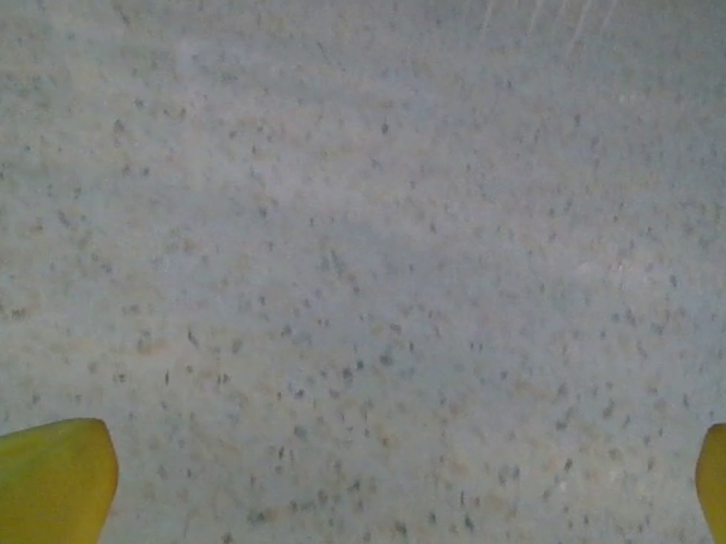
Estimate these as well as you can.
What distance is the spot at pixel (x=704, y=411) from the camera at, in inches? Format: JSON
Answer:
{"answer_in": 7}
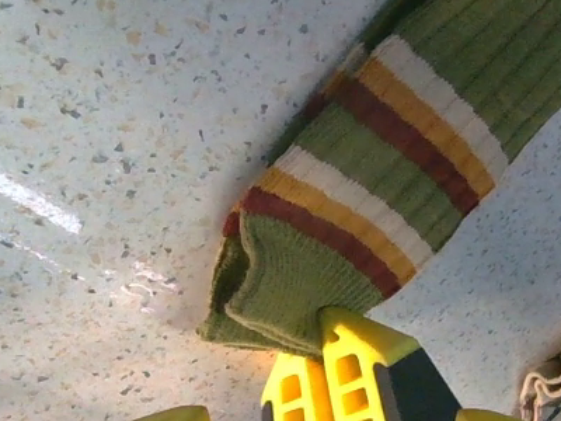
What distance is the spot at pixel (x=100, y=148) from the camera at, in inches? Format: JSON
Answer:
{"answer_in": 6}
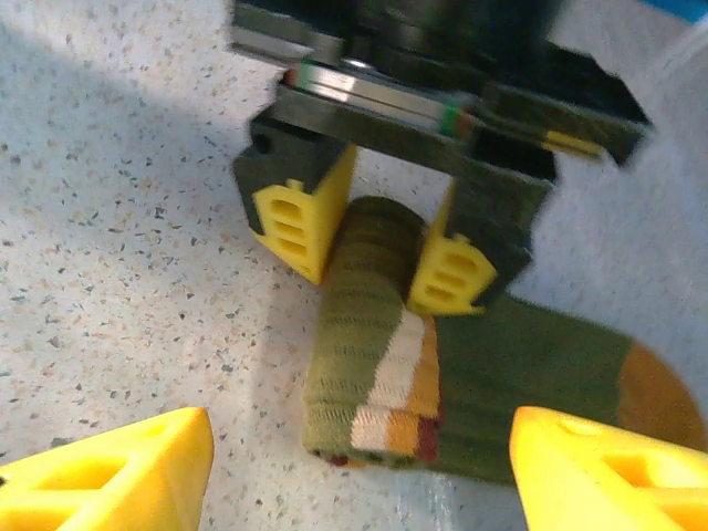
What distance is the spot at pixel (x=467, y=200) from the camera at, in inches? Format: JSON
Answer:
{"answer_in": 4}
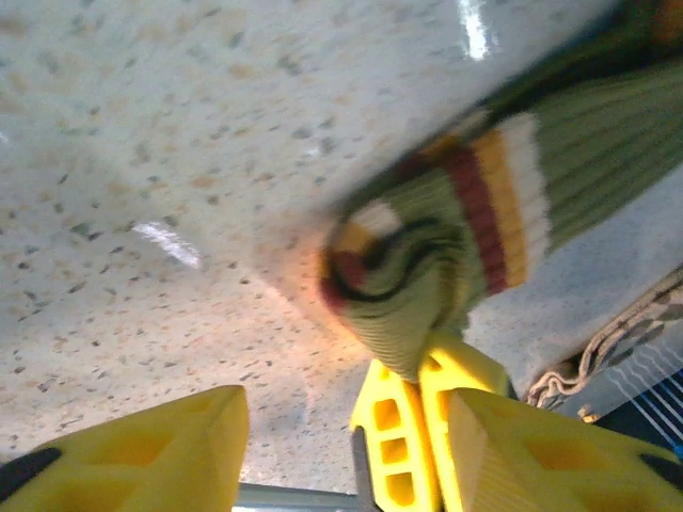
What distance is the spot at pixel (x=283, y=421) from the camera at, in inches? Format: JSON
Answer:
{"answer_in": 8}
